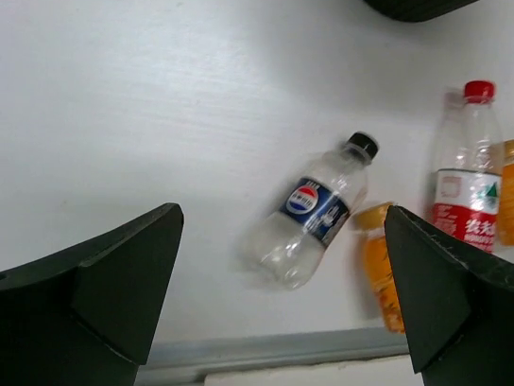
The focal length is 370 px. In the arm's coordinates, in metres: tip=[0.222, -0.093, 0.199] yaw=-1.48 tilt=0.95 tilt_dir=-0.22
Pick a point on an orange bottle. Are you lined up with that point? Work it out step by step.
Orange bottle: pixel (370, 219)
Where the gripper would land if it went straight down: (205, 190)
Error right in the picture ≈ 0.150 m
Error up in the picture ≈ -0.030 m
Picture right, in the arm's axes = (cos(yaw), sin(yaw)) = (cos(-1.48), sin(-1.48)) = (0.091, -0.996)
Picture up, in the arm's axes = (-sin(yaw), cos(yaw)) = (0.996, 0.091)
Move = error right · picture right + error up · picture up = 0.150 · (0.091, -0.996) + (-0.030) · (0.996, 0.091) = (-0.016, -0.152) m
New position = tip + move = (0.222, -0.093) + (-0.016, -0.152) = (0.206, -0.245) m
Distance to move = √((-0.016)² + (-0.152)²) = 0.153 m
Lined up (within 0.02 m)? 0.153 ≥ 0.02, so no
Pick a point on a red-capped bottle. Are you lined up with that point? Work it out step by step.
Red-capped bottle: pixel (469, 158)
Where the gripper would land if it went straight down: (205, 190)
Error right in the picture ≈ 0.261 m
Error up in the picture ≈ 0.029 m
Picture right, in the arm's axes = (cos(yaw), sin(yaw)) = (cos(-1.48), sin(-1.48)) = (0.091, -0.996)
Picture up, in the arm's axes = (-sin(yaw), cos(yaw)) = (0.996, 0.091)
Move = error right · picture right + error up · picture up = 0.261 · (0.091, -0.996) + 0.029 · (0.996, 0.091) = (0.053, -0.257) m
New position = tip + move = (0.222, -0.093) + (0.053, -0.257) = (0.275, -0.350) m
Distance to move = √(0.053² + (-0.257)²) = 0.262 m
Lined up (within 0.02 m)? 0.262 ≥ 0.02, so no
